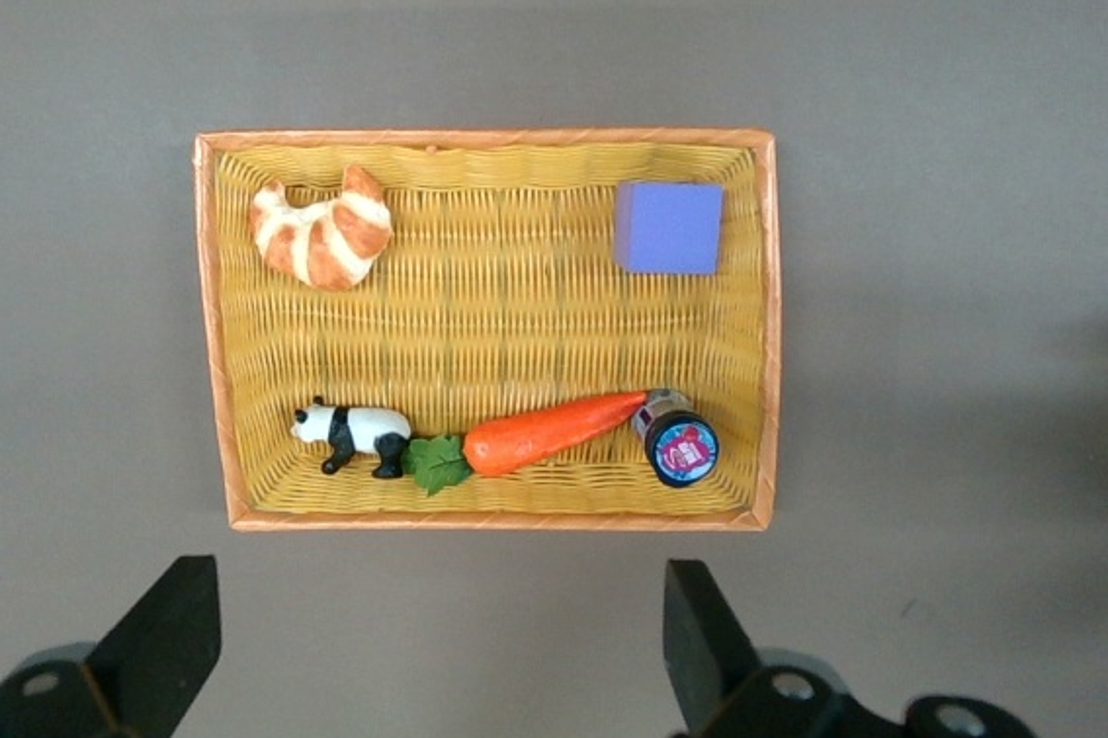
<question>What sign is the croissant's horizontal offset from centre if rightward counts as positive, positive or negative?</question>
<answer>Negative</answer>
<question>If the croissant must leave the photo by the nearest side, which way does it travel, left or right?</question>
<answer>Left</answer>
